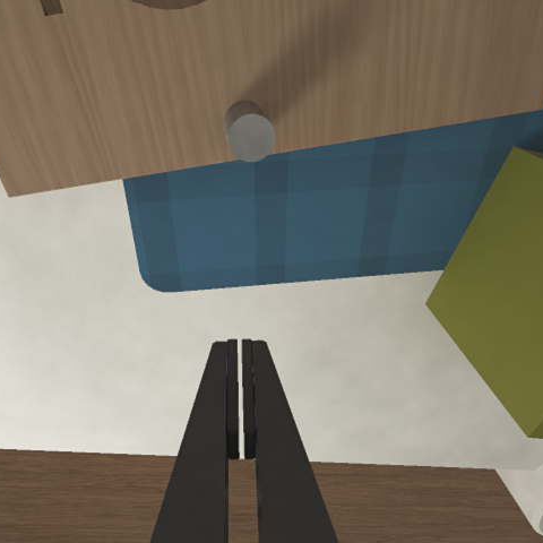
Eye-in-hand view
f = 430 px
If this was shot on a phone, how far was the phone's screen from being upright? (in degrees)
56 degrees
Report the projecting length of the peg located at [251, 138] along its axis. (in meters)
0.02 metres
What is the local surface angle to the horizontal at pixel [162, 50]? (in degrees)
0 degrees
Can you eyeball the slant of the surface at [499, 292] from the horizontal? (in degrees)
90 degrees
